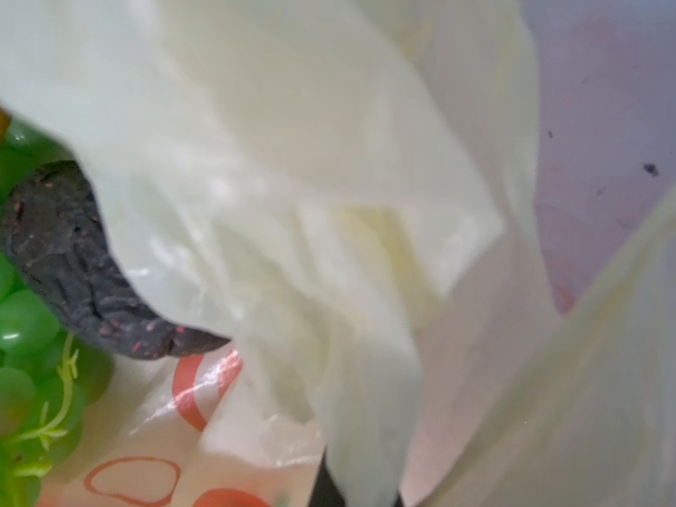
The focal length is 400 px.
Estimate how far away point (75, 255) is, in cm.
10.8
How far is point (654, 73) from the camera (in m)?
0.111
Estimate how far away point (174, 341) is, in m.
0.109
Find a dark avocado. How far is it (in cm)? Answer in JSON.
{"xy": [54, 246], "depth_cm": 10.9}
